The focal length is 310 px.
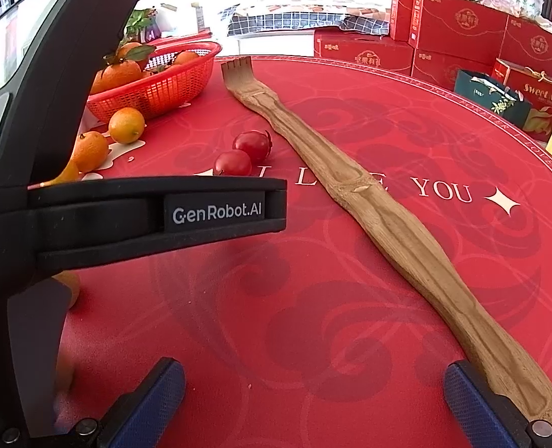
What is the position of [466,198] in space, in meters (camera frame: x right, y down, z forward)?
(0.119, -0.020, 0.171)

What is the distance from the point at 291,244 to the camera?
0.155 metres

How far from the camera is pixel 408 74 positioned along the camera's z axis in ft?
3.878

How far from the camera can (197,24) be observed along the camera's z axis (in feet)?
4.859

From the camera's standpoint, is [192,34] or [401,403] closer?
[401,403]

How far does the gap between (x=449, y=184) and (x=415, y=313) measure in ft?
0.345

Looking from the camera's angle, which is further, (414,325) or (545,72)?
(545,72)

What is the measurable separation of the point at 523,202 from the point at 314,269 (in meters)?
0.161

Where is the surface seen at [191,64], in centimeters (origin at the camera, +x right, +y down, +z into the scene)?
(-8.1, -15.0, 25.8)

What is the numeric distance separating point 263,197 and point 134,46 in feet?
0.984

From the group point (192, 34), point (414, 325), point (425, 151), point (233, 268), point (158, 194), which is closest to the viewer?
point (158, 194)

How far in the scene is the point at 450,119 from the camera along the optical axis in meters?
0.255

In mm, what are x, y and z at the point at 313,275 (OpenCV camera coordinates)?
(17, 23, 140)

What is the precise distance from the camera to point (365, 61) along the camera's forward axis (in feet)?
3.882

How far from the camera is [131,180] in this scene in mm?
68

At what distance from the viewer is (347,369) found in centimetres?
10.7

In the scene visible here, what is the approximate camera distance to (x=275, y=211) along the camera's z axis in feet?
0.393

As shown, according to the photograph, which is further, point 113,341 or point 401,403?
point 113,341

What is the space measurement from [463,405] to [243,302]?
98mm

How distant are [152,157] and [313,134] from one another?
127 millimetres

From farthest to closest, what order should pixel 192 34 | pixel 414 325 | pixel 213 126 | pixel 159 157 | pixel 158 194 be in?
pixel 192 34 > pixel 213 126 > pixel 159 157 > pixel 414 325 > pixel 158 194

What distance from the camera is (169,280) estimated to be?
14.6 cm

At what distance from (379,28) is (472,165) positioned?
1.448 metres
